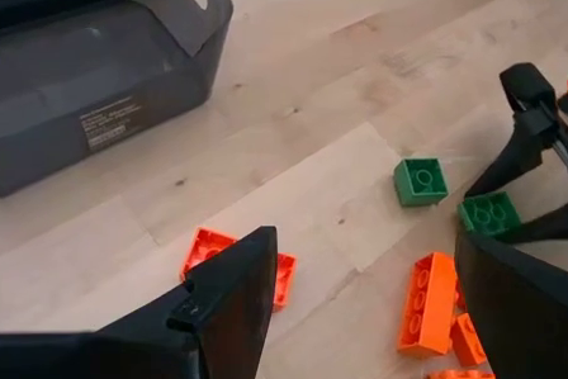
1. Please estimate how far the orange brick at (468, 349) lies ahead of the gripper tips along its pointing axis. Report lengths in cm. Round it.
Roughly 12 centimetres
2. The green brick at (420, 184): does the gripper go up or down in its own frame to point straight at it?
Down
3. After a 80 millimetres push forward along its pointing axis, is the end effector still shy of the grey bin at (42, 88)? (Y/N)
Y
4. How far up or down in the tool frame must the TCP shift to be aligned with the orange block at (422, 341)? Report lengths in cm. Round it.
Down: 12 centimetres
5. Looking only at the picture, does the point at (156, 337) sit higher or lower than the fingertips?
Lower
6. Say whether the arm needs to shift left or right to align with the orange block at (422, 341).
Right
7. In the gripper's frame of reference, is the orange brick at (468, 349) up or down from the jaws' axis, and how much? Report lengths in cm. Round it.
Down: 14 centimetres
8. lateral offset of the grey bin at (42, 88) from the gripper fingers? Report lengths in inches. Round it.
Left: 9 inches
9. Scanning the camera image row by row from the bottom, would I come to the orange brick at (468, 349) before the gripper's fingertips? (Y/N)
Y
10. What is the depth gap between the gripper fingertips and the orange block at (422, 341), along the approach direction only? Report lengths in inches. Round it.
Roughly 4 inches
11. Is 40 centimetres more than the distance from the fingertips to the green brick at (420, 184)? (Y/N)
Y
